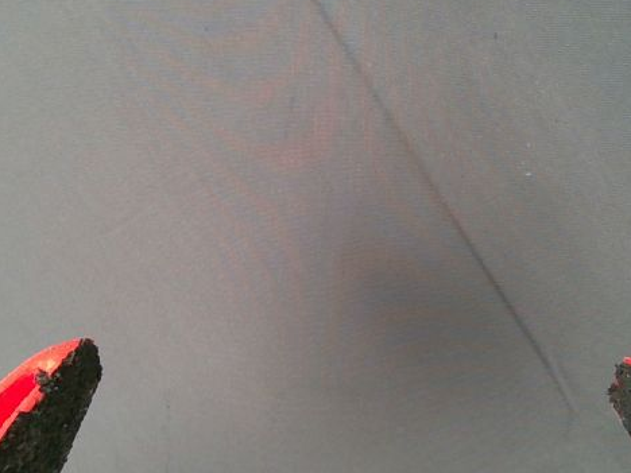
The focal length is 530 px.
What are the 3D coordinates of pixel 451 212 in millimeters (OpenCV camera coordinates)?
(70, -12, 271)

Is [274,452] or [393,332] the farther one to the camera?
[274,452]

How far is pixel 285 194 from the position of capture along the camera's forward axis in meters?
0.280

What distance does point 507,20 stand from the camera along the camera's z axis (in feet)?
0.829

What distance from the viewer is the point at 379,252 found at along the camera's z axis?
28.0 centimetres

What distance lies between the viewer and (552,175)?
0.262m

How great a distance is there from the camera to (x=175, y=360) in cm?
30.6

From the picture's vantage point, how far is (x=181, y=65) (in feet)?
0.900

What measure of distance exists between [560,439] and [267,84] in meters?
0.248

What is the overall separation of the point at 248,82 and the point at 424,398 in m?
0.195

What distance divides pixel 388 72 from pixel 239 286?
0.456 feet

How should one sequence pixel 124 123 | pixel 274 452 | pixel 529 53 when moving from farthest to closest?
pixel 274 452
pixel 124 123
pixel 529 53

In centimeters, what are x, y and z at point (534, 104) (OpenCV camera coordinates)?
(10.7, -6.5, 25.8)

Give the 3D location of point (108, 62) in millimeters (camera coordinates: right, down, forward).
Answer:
(-111, -93, 278)

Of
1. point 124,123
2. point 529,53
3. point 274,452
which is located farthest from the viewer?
point 274,452

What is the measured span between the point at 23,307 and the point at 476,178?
272mm

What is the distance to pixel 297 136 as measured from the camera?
0.899ft

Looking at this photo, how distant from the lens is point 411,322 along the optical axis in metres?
0.284

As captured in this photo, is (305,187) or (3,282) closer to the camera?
(305,187)

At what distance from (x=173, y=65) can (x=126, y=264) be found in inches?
4.50

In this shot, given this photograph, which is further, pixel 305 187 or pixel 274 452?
pixel 274 452

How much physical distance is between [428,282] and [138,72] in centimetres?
19.0

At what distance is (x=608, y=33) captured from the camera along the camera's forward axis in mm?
248
